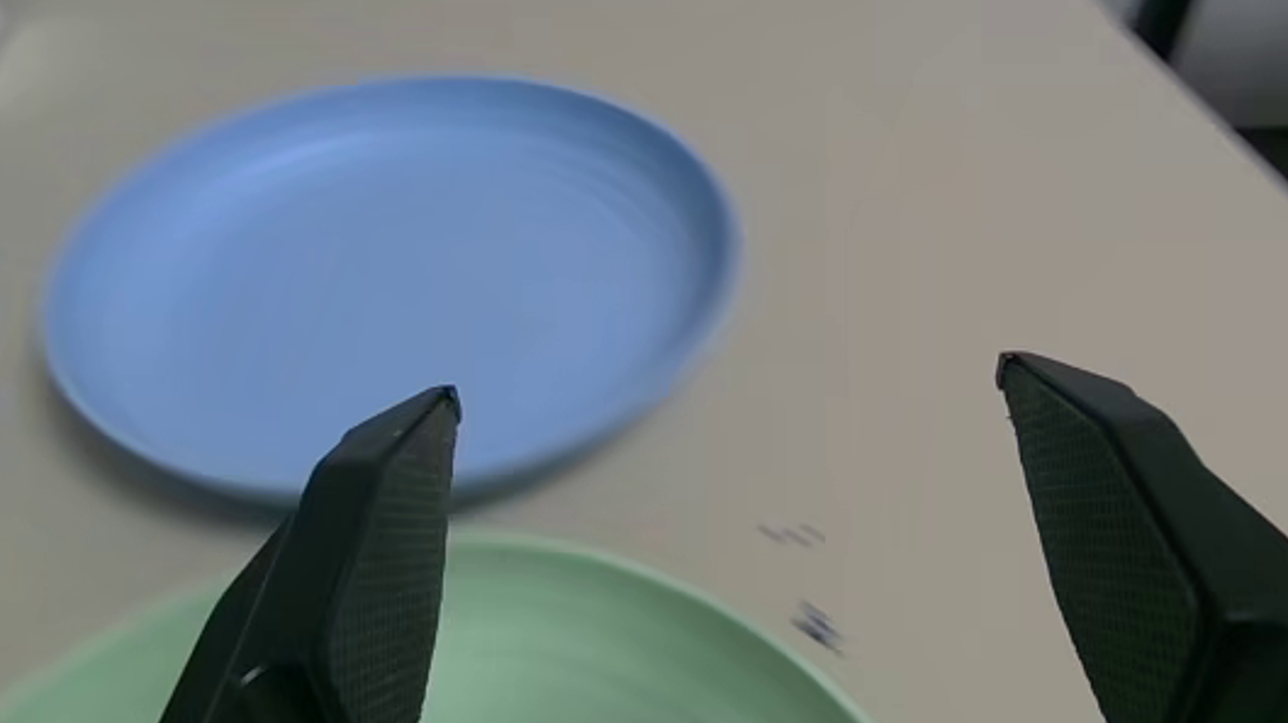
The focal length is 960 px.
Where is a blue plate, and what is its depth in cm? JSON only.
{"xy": [381, 273], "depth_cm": 29.6}
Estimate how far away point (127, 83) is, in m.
0.40
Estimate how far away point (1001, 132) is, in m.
0.39
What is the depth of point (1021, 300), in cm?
31.1
